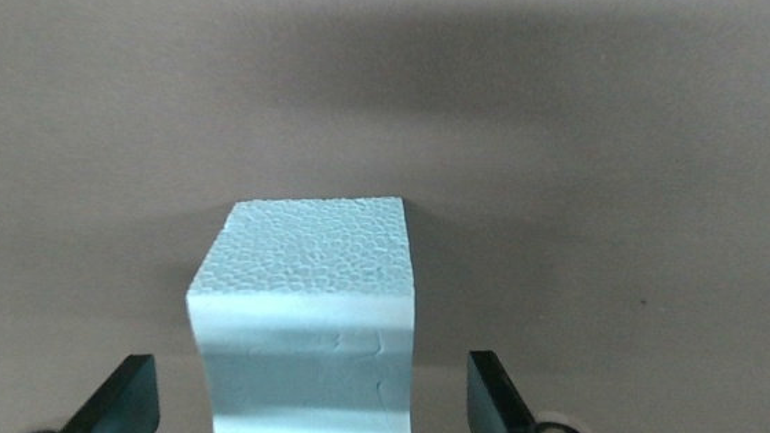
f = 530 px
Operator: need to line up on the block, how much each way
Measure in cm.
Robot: Left 0.0 cm, up 4.0 cm
